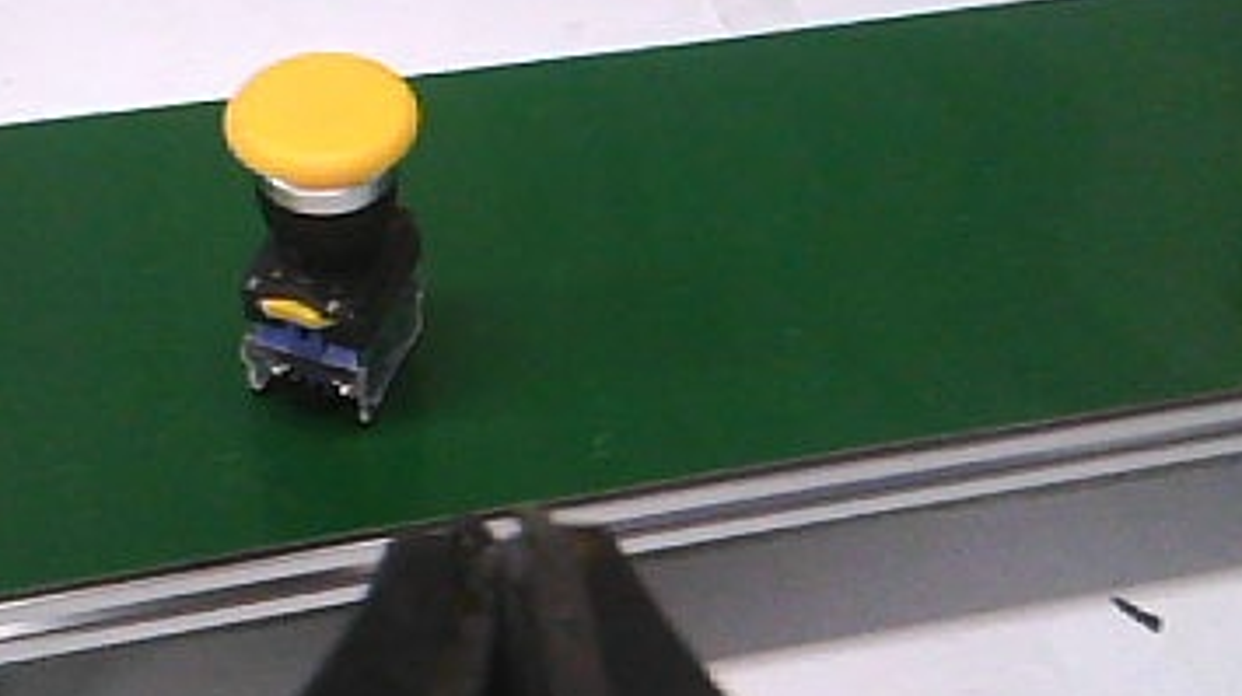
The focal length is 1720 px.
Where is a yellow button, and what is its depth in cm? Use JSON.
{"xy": [327, 117], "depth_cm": 33.9}
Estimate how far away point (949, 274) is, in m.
0.416
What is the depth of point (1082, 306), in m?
0.409
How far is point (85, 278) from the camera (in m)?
0.408
